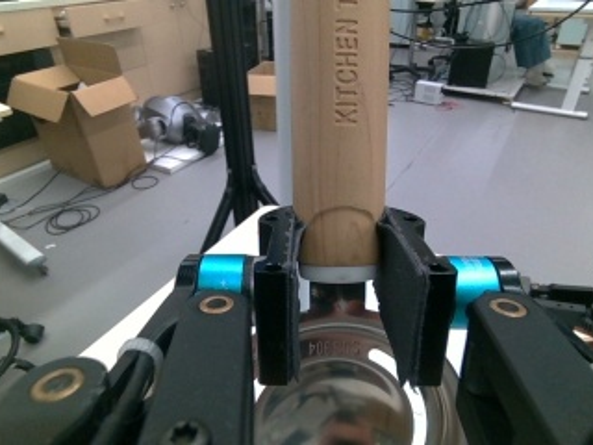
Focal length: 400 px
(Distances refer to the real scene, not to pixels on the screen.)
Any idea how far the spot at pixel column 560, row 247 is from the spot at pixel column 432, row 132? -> Somewhere around 1.29 m.
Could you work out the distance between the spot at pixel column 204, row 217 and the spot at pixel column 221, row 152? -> That's roughly 0.73 m.
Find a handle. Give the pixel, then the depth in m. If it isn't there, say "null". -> column 341, row 121, 0.10 m
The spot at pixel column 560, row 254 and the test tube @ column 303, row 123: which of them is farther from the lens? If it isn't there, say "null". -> null
